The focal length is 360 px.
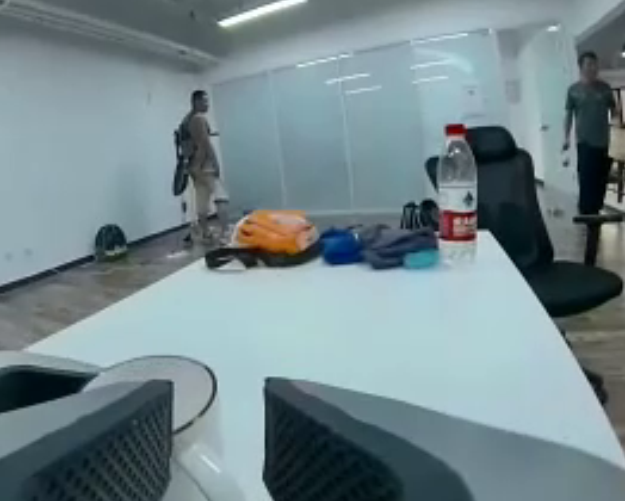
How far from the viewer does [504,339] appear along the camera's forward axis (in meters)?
0.39

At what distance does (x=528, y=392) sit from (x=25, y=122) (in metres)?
4.22

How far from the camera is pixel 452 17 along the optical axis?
4.42 m

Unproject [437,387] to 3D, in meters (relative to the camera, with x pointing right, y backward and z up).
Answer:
(0.118, -0.335, -0.126)

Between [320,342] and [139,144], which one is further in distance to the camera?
[139,144]

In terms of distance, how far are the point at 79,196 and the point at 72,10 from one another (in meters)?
2.13

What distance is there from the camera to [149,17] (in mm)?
3924

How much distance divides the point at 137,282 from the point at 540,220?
10.080ft

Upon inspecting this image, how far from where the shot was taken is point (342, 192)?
544.4 centimetres

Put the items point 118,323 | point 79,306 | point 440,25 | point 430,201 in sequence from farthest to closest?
1. point 440,25
2. point 430,201
3. point 79,306
4. point 118,323

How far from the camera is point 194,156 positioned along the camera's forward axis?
12.912 feet

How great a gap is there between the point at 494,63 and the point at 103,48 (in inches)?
203.96

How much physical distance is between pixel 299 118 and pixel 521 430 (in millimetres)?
5536

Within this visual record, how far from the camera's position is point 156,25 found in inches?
160.41

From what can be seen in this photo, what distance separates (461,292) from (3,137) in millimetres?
3990

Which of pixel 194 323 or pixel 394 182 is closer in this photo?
pixel 194 323

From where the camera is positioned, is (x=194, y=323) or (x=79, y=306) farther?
(x=79, y=306)

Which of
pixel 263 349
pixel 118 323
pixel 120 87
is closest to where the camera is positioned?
pixel 263 349

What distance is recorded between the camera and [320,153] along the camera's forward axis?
5.39 metres

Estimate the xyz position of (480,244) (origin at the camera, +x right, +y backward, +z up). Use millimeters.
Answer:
(328, -707, 7)

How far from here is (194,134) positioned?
387.1 centimetres

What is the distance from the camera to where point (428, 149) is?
4.94 metres

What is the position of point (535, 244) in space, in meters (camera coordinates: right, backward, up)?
(1.033, -1.634, 0.008)
